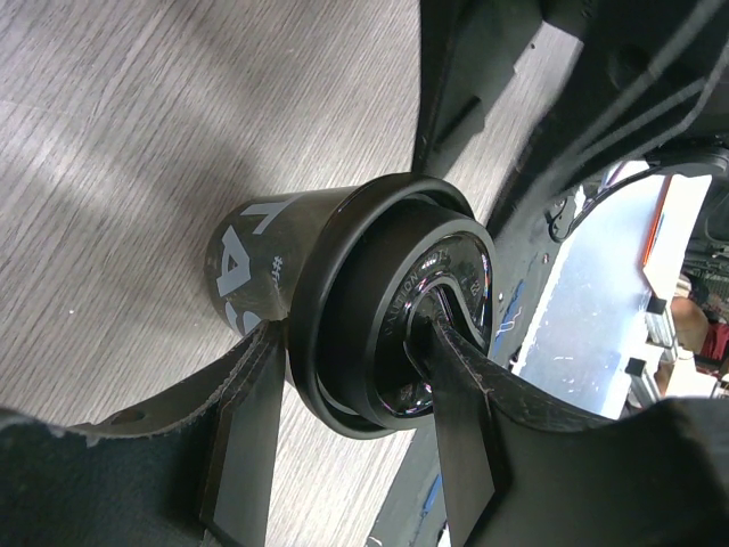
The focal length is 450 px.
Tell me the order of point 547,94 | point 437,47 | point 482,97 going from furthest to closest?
point 547,94 > point 482,97 > point 437,47

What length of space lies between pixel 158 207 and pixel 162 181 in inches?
0.42

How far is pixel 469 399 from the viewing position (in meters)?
0.086

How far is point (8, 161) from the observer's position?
0.473 feet

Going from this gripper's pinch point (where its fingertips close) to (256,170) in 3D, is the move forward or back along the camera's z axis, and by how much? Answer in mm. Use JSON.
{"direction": "forward", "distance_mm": 58}

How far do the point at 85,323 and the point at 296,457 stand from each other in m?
0.142

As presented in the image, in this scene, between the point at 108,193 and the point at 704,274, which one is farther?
the point at 704,274

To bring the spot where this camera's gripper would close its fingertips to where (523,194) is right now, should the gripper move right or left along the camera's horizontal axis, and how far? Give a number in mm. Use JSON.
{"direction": "right", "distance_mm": 52}

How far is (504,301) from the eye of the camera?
0.399 metres

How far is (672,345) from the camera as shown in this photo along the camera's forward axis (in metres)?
0.836

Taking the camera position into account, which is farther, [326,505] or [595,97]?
[326,505]

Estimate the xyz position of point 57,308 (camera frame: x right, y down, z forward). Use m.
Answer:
(-0.112, 0.012, 0.161)

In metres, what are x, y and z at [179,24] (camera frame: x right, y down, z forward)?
(-0.072, -0.098, 0.172)

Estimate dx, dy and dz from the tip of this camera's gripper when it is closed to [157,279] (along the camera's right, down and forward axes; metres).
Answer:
(-0.083, -0.017, 0.035)

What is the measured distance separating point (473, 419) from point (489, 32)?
118 mm

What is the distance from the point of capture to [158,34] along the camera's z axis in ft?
0.550

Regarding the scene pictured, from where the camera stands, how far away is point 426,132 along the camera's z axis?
6.06 inches

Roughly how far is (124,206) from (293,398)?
0.133 meters

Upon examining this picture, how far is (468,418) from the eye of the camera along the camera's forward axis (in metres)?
0.086

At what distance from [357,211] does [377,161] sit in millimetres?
147

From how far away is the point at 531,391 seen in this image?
0.088 m

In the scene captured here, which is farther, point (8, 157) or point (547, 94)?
point (547, 94)

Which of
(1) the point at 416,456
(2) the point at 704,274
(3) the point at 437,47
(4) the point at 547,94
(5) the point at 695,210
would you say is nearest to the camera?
(3) the point at 437,47

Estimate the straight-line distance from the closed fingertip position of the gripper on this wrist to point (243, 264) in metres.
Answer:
0.051

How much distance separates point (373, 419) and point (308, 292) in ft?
0.145

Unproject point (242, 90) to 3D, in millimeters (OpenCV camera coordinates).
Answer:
(-54, -81, 195)

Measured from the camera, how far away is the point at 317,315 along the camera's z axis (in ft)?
0.390
